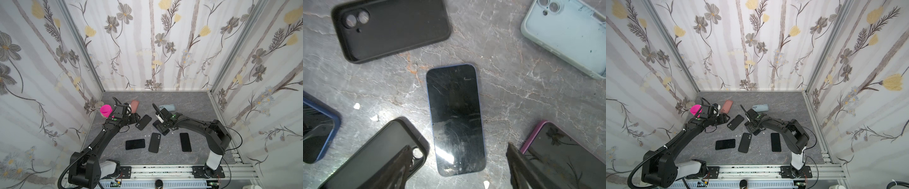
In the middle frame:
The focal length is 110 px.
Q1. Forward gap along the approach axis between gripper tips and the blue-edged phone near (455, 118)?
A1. 0.059 meters.

